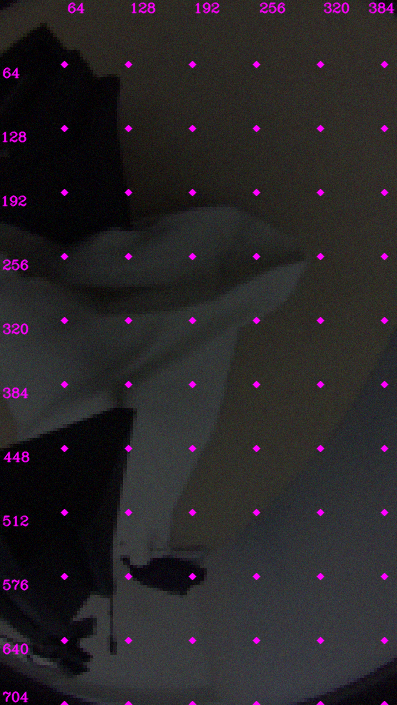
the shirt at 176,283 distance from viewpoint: 95 millimeters
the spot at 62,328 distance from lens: 105 millimeters
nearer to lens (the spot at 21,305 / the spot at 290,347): the spot at 21,305
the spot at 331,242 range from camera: 115 millimeters
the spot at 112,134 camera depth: 47 millimeters
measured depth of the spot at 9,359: 113 millimeters
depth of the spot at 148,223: 88 millimeters
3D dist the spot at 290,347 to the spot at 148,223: 111 millimeters
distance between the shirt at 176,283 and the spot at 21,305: 73 millimeters
